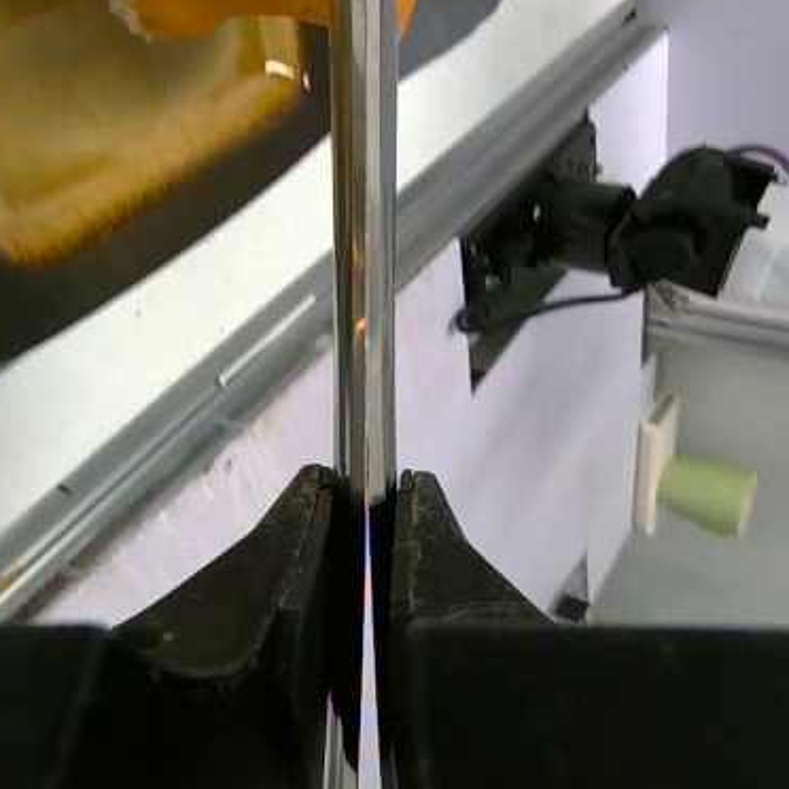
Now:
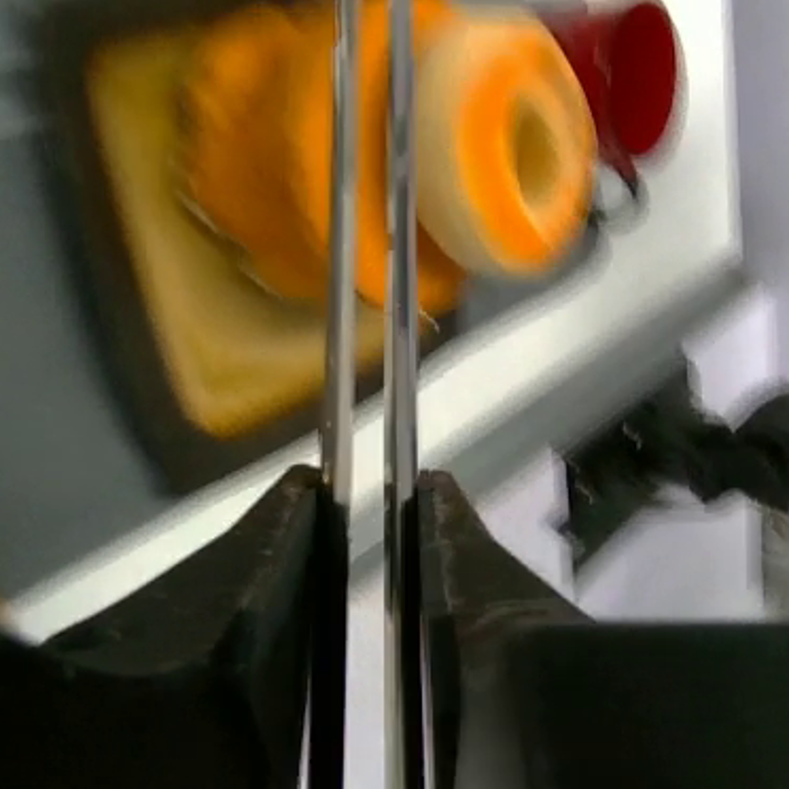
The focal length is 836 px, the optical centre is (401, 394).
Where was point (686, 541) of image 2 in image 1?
[586, 327]
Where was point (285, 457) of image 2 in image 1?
[137, 286]
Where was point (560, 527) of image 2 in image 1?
[465, 327]
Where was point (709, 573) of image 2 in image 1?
[605, 355]
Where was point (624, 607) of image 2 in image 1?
[528, 402]
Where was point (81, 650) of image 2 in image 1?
on the gripper
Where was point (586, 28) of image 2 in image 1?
out of view
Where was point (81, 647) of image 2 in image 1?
on the gripper
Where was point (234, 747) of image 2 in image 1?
on the gripper
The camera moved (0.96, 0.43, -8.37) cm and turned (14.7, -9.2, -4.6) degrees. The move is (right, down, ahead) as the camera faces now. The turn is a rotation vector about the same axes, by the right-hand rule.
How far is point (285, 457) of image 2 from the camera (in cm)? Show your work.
Match in image 1: (137, 286)
Lens distortion: small
Corrected for the turn = (137, 286) rotated by (-14.7, 9.2, 4.6) degrees = (280, 487)
Shift in y = 487 - 457 = 30 px
Pixels from centre = 487 - 394 = 93 px
Depth = (focal length × move down - pixels from centre × move ahead) / shift = (836 × 0.43 - 93 × (-8.37)) / 30 = (359.48 - (-778.41)) / 30 = 1137.89 / 30 = 37.9 cm
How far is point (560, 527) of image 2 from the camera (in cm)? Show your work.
Match in image 1: (465, 327)
Lens distortion: small
Corrected for the turn = (465, 327) rotated by (-14.7, 9.2, 4.6) degrees = (602, 556)
Shift in x = 602 - 560 = 42 px
Pixels from centre = 602 - 401 = 201 px
Depth = (focal length × move right - pixels from centre × move ahead) / shift = (836 × 0.96 - 201 × (-8.37)) / 42 = (802.56 - (-1682.37)) / 42 = 2484.93 / 42 = 59.2 cm
